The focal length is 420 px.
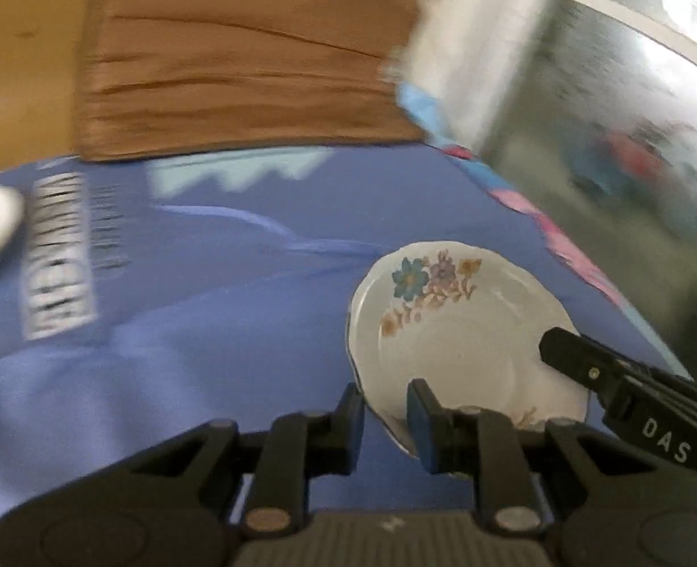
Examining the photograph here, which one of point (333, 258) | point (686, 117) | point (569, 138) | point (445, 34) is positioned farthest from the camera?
point (445, 34)

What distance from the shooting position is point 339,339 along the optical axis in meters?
0.210

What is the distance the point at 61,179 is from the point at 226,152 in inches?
5.62

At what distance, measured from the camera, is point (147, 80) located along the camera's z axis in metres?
0.339

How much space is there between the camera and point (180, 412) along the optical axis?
16.3 cm

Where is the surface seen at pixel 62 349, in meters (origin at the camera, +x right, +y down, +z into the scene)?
(-0.138, 0.030, 0.167)

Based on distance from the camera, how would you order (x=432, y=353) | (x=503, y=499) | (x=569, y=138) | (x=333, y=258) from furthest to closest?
1. (x=569, y=138)
2. (x=333, y=258)
3. (x=432, y=353)
4. (x=503, y=499)

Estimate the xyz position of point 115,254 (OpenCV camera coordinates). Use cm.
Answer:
(-13.8, -1.8, 22.2)

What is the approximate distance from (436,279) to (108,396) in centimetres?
15.4

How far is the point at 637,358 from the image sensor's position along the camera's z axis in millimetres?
254

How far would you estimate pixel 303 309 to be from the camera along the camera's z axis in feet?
0.714

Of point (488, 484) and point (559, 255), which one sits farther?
point (559, 255)

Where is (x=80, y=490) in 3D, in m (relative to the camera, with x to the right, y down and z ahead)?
(-0.052, 0.038, 0.061)

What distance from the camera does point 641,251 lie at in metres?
0.417

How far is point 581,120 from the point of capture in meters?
0.439

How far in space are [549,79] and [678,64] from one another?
17.8 cm

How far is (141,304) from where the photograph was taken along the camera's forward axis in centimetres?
19.7

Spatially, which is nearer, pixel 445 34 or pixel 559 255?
pixel 559 255

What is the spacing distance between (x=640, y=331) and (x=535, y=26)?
1.361 ft

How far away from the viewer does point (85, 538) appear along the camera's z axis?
0.048 metres

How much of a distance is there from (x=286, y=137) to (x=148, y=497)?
1.135ft

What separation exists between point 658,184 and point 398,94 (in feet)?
1.133

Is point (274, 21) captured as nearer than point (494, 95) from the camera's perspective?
Yes
